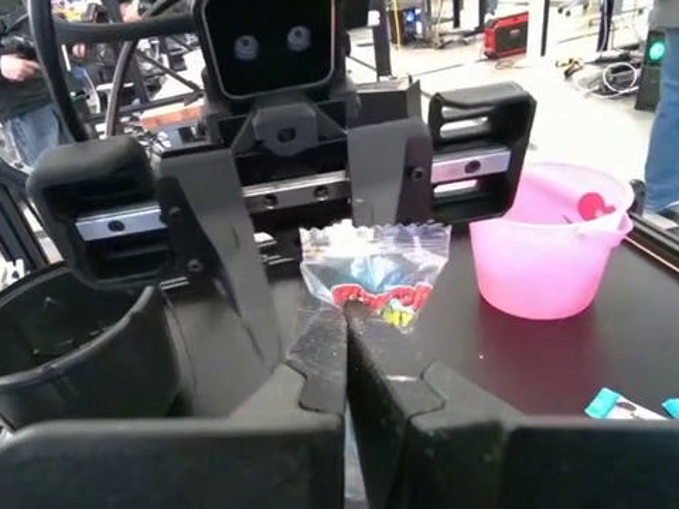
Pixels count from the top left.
**Give me the range from the camera to the point at <219, 38>. Report lengths in inches. No need to be exact.**
6

**What's the length of the vector from the point at <153, 294> to the point at <658, 409>? Report lengths in inches. No need to be exact.**
16

**Say the depth of the point at <251, 106>. Report lengths in inches. No need to be exact.**
7

**What's the distance to the point at <490, 75> from the camera position? Report lengths in inches. No need to be exact.**
172

**Depth of the point at <658, 409> minus depth of the point at <429, 140>? Report lengths in inches. No need to be exact.**
9

**Find the depth of the point at <153, 294>. Report lengths in inches. No need to be exact.**
15

**Could you work out the distance between the point at <429, 140> and the point at <219, 38>? Report lengths in inches. No need to be exact.**
3

**Tell me the distance between the camera and the point at <352, 262>. Report lengths in inches. No need to be exact.**
5

